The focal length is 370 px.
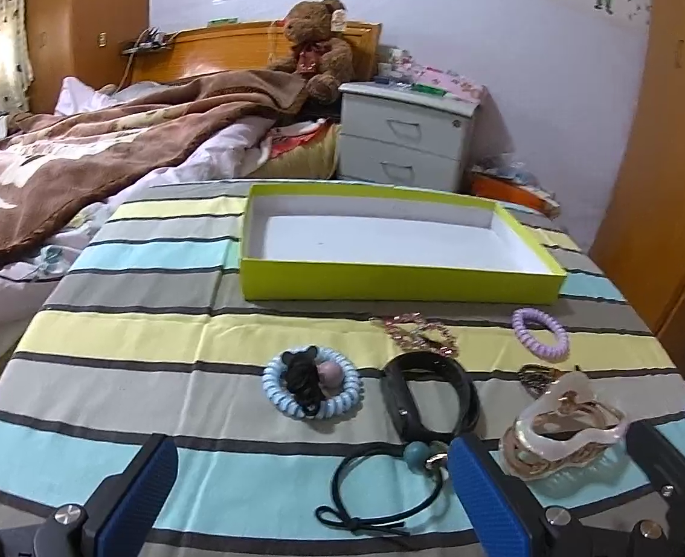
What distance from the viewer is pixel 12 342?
0.37 metres

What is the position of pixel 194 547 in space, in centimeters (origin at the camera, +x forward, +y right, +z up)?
(11.8, -6.2, -11.2)

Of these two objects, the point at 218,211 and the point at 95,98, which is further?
the point at 95,98

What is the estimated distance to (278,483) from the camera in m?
0.15

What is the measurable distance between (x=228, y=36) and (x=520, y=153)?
1419mm

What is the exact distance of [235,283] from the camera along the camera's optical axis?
273 mm

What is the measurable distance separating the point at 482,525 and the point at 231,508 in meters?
0.11

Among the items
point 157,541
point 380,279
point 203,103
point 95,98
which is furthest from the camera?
point 95,98

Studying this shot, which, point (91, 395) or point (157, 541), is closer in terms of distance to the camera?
point (157, 541)

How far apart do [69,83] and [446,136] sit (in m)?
1.86

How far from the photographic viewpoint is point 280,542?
12.7cm

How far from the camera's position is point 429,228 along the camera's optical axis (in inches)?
15.33

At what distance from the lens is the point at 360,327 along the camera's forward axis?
0.25 meters

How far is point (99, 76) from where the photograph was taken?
1537mm

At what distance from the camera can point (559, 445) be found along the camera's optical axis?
0.490 ft

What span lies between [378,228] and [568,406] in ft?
0.81

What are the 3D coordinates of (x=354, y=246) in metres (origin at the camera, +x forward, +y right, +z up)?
(0.336, 0.011, 0.029)

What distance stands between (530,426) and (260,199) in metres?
0.31

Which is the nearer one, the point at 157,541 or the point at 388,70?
the point at 157,541

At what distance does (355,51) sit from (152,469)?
156.0cm

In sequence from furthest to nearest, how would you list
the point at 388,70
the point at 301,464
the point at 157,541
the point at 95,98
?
the point at 95,98 → the point at 388,70 → the point at 301,464 → the point at 157,541

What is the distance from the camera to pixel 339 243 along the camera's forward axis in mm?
337

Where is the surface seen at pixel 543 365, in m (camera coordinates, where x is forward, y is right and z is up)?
(0.241, 0.151, -0.059)
